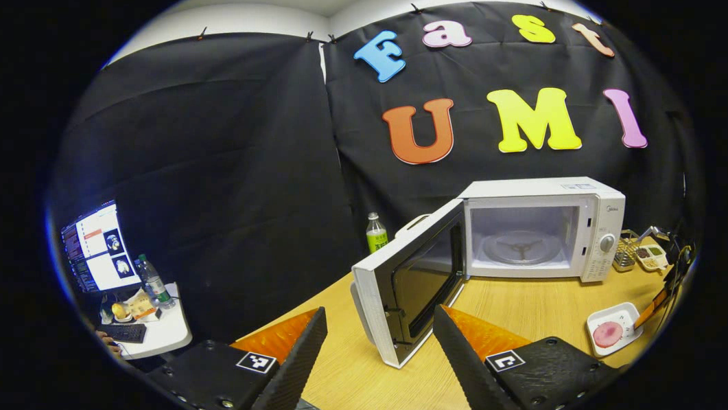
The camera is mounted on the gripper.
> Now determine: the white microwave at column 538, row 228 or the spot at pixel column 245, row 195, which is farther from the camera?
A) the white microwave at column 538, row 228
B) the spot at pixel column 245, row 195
B
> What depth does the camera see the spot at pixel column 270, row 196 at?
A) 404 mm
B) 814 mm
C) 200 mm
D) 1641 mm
B
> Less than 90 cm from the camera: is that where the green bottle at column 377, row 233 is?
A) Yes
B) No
A
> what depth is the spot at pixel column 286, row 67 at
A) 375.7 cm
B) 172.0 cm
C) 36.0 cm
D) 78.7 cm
D
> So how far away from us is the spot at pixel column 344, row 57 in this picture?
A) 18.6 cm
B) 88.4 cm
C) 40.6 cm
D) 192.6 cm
B
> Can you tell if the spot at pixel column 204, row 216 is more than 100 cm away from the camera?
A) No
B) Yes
A
